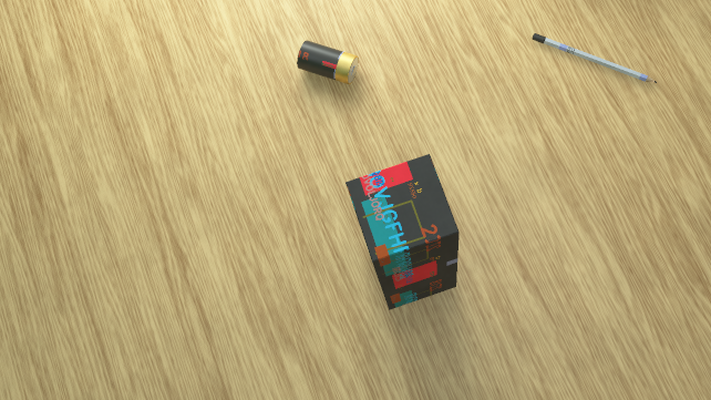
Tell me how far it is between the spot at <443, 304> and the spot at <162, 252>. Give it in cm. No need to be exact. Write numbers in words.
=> thirty centimetres
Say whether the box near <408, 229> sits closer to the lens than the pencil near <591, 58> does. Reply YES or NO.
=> YES
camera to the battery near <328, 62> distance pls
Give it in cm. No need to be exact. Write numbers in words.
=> ninety-three centimetres
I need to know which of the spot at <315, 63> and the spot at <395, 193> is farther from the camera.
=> the spot at <315, 63>
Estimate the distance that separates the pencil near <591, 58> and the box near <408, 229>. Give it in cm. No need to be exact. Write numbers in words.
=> thirty-eight centimetres
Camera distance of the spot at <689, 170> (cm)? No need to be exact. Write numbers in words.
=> eighty-eight centimetres
